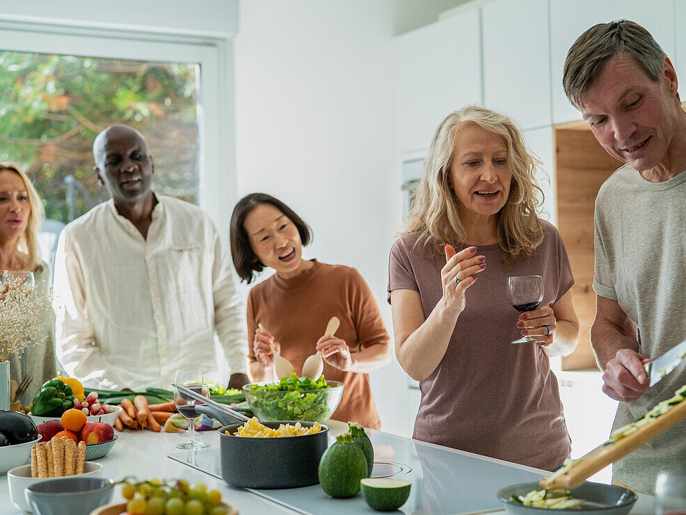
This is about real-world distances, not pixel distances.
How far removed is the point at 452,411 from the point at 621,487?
76 cm

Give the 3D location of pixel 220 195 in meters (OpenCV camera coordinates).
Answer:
(-0.70, -0.36, 4.38)

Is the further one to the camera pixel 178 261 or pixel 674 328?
pixel 178 261

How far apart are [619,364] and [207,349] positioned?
2.14 metres

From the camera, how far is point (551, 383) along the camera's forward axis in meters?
2.05

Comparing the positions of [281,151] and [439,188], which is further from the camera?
[281,151]

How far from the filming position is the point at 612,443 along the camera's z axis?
1207 millimetres

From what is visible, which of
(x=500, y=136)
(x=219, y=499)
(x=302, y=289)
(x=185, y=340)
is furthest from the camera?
(x=185, y=340)

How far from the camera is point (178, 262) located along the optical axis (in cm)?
330

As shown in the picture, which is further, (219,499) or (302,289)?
(302,289)

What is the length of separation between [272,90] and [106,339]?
1882mm

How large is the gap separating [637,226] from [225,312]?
6.66 feet

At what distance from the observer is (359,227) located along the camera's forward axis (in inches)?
184

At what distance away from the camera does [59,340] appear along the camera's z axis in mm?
3052

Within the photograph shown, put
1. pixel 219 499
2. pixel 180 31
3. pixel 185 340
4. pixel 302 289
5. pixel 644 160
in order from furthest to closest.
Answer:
1. pixel 180 31
2. pixel 185 340
3. pixel 302 289
4. pixel 644 160
5. pixel 219 499

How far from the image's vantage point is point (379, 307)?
477cm

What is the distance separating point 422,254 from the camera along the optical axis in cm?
204

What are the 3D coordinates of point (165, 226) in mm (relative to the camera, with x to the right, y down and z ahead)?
(-771, -134, 3320)

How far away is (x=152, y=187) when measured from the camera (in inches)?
166

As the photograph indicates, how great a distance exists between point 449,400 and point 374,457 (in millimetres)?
305

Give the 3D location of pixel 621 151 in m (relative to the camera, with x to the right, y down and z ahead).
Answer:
(0.58, -0.22, 1.61)

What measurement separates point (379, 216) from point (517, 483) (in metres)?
3.29

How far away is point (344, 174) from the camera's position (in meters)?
4.63
